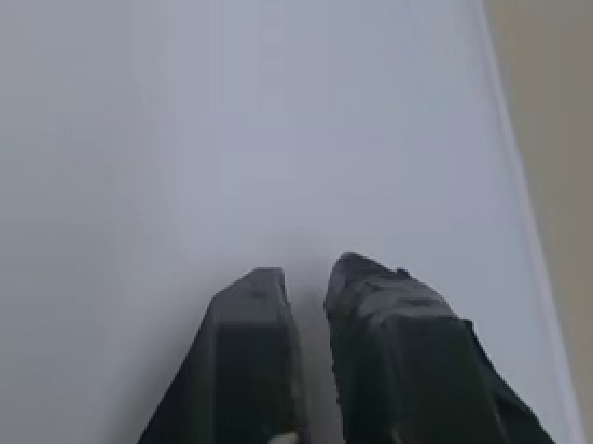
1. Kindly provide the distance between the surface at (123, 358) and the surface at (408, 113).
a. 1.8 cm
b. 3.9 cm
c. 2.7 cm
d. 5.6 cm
d
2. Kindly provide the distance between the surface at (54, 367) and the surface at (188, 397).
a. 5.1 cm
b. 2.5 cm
b
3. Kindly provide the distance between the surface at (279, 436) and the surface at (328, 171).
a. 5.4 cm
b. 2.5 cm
a
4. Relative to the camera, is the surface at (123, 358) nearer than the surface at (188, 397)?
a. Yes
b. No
b
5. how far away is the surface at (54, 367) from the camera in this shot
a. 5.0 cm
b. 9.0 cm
b
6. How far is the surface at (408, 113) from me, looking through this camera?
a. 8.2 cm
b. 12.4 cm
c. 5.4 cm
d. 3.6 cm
b
